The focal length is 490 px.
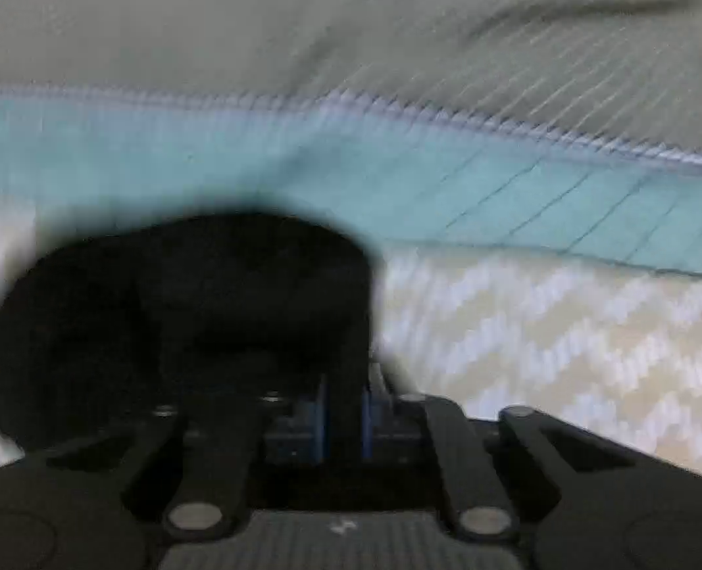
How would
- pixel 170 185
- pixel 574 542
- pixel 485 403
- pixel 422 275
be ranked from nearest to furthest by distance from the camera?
pixel 574 542 < pixel 485 403 < pixel 422 275 < pixel 170 185

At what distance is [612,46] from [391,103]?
7.21 inches

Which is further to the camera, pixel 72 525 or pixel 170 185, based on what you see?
pixel 170 185

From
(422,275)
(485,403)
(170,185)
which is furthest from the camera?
(170,185)

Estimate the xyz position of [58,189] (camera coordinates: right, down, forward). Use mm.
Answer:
(-211, -67, 306)

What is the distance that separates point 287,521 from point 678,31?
42.9cm

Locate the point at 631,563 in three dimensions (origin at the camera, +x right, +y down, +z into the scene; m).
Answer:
(0.033, 0.033, 0.044)

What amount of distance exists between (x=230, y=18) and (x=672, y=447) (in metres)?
0.41

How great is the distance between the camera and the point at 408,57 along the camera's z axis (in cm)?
32.1

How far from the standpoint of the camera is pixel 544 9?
1.048 feet

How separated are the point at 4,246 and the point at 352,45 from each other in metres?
0.28

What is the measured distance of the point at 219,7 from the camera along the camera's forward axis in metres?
0.35

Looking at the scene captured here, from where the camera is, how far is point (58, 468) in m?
0.07

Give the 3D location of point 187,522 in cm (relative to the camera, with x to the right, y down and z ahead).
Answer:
(-2.1, 3.1, 5.6)

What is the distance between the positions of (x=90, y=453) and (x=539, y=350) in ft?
0.64

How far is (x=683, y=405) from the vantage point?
0.619ft

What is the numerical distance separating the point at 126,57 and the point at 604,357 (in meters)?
0.40

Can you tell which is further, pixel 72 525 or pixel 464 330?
pixel 464 330

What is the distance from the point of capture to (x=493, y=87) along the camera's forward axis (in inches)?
12.16

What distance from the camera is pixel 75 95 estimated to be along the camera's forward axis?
0.34 metres

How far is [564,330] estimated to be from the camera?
22.2 centimetres

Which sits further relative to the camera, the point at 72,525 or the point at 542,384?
the point at 542,384

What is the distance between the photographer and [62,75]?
0.35 metres
